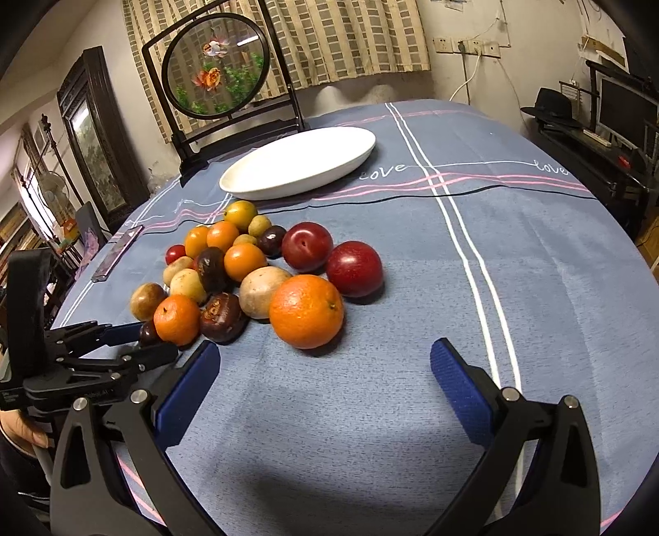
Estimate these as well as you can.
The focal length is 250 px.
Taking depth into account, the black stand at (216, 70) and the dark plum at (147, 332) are 60.4 cm apart.
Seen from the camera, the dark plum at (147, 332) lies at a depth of 17.8 cm.
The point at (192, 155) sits 60.0 cm from the camera.
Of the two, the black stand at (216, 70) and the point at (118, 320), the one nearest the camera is the point at (118, 320).
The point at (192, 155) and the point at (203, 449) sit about 72.0 cm from each other.
